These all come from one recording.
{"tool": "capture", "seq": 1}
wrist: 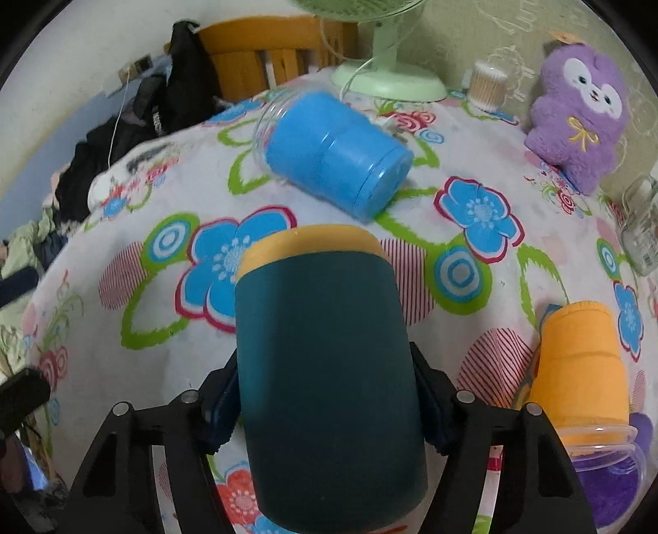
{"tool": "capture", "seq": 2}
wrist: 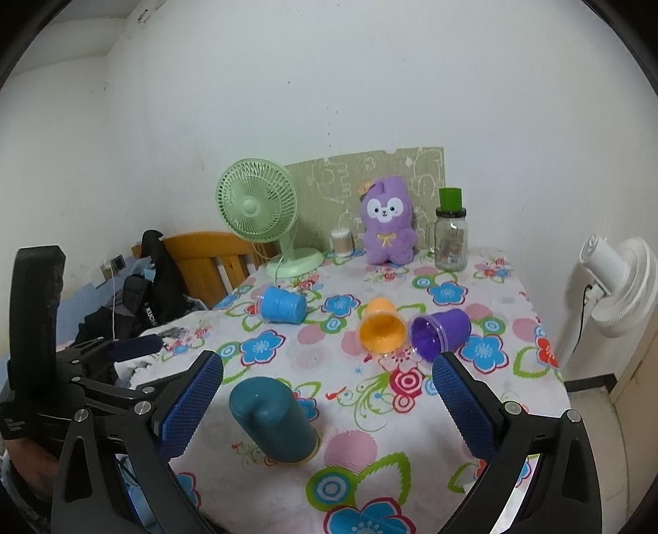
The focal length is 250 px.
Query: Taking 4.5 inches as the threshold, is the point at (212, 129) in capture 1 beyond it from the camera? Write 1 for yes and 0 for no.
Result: 1
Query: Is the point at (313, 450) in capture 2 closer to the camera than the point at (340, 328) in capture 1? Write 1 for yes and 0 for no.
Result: 0
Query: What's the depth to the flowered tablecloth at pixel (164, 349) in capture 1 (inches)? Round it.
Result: approximately 5 inches
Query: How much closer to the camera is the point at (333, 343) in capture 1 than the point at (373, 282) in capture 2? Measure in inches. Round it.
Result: 19 inches
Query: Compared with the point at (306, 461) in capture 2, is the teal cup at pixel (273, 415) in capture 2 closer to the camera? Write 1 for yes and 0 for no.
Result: 1
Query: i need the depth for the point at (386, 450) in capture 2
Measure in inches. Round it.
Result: approximately 9 inches
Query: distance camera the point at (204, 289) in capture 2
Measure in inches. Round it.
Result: approximately 42 inches
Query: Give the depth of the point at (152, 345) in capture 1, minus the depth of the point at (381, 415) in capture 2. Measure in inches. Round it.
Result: -6 inches
